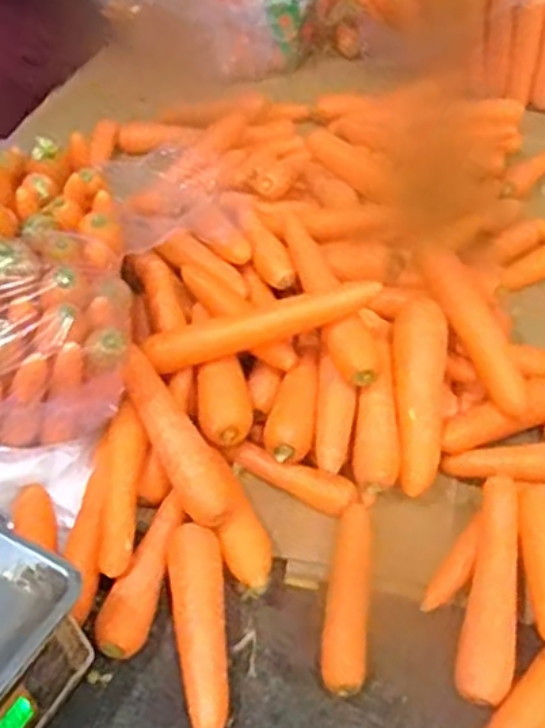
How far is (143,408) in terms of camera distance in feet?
2.158

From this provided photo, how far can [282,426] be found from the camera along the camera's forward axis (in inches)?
26.36

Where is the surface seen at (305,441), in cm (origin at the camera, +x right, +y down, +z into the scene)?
(2.7, 6.3, 66.0)

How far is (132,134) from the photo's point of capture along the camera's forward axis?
1.115 metres

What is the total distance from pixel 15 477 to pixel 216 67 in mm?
787

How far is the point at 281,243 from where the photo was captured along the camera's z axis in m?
0.785

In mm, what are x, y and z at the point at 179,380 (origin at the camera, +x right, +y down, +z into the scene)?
(-83, 15, 714)

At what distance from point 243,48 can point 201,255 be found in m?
0.567

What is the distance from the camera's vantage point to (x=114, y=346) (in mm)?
606

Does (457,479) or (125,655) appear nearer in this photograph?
(125,655)

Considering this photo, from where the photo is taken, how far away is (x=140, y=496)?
2.177 ft

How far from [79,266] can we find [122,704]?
338 mm

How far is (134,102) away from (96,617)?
0.885m

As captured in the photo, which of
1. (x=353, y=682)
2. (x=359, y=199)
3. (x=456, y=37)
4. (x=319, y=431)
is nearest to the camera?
(x=353, y=682)

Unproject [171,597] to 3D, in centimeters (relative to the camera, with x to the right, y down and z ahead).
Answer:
(-7.7, 17.7, 60.9)

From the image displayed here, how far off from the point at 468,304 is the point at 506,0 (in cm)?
62.1

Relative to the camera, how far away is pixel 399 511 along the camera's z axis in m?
0.684

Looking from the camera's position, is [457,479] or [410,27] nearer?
[457,479]

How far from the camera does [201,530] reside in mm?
628

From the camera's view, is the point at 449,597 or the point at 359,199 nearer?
the point at 449,597

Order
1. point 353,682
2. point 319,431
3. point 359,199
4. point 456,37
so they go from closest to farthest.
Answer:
point 353,682 → point 319,431 → point 359,199 → point 456,37

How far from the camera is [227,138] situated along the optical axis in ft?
3.446

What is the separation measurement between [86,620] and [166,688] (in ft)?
0.259
